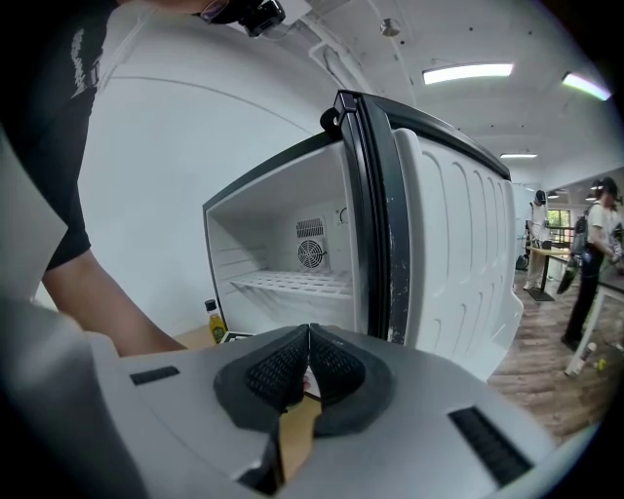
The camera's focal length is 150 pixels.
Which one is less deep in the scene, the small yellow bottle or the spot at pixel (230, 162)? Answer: small yellow bottle
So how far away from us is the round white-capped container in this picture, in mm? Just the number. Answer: can't see any round white-capped container
